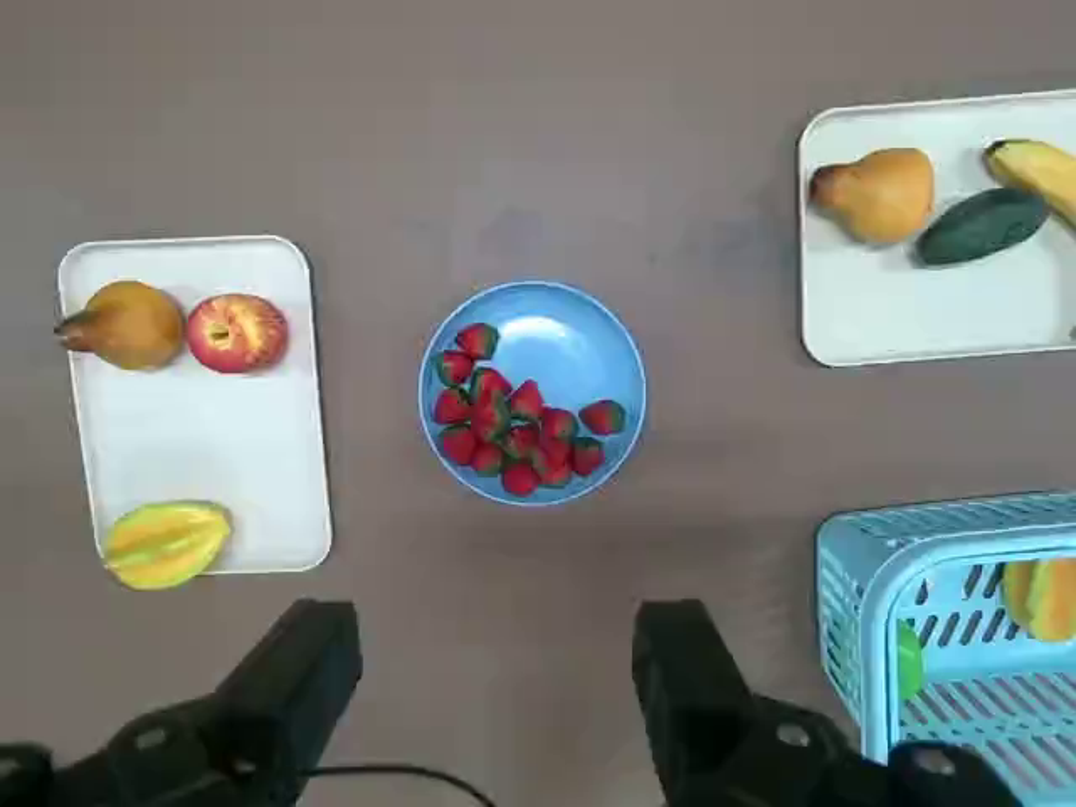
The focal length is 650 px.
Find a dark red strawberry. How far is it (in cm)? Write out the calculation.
Location: (602, 416)
Edges: (584, 423), (625, 413)
Apparent size = √((625 - 584)² + (423 - 413)²) = 42 px
True size ≈ 3.7 cm
Depth = focal length × true size / apparent size = 650 × 3.7 / 42 = 57.3 cm
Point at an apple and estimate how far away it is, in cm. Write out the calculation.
Location: (237, 332)
Edges: (237, 295), (237, 372)
Apparent size = 372 - 295 = 77 px
True size ≈ 6.4 cm
Depth = focal length × true size / apparent size = 650 × 6.4 / 77 = 54.0 cm
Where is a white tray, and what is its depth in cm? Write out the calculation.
Location: (185, 429)
Edges: (78, 416), (318, 396)
Apparent size = √((318 - 78)² + (416 - 396)²) = 241 px
True size ≈ 22.2 cm
Depth = focal length × true size / apparent size = 650 × 22.2 / 241 = 59.9 cm
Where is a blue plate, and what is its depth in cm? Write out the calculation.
Location: (562, 340)
Edges: (419, 393), (644, 393)
Apparent size = 644 - 419 = 225 px
True size ≈ 19.6 cm
Depth = focal length × true size / apparent size = 650 × 19.6 / 225 = 56.6 cm
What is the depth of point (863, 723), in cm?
45.8
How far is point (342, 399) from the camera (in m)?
0.590
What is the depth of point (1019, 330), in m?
0.582
